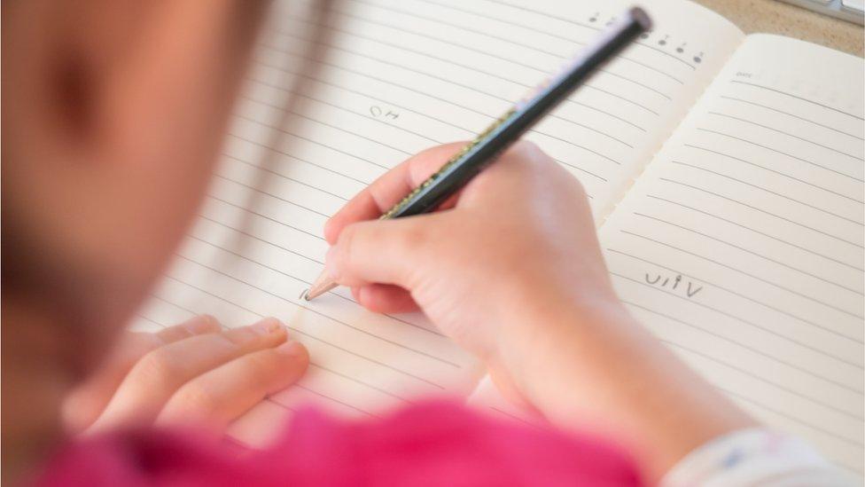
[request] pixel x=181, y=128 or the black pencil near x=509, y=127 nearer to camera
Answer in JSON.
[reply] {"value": "pixel x=181, y=128"}
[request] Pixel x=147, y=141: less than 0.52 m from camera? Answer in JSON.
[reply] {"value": true}
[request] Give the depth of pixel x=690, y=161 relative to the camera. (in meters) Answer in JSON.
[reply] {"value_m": 0.528}
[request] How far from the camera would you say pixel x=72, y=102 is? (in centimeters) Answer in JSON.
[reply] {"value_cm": 27.2}
